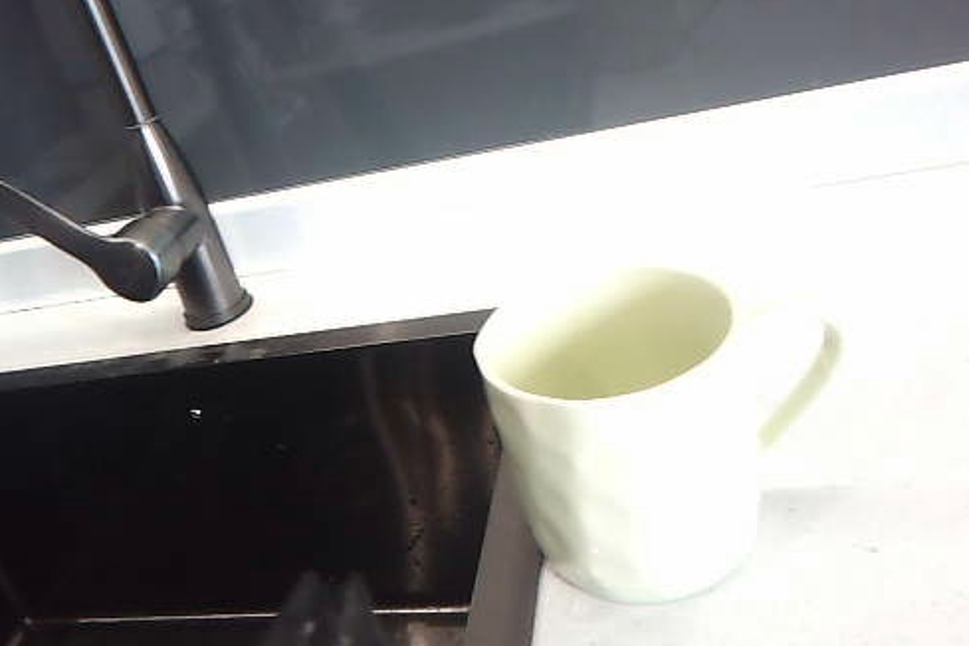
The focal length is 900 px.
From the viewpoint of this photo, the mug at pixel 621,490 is 11.3 in away.
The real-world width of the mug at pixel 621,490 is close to 4.1 in.
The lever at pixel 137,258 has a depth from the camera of 21.0 in.
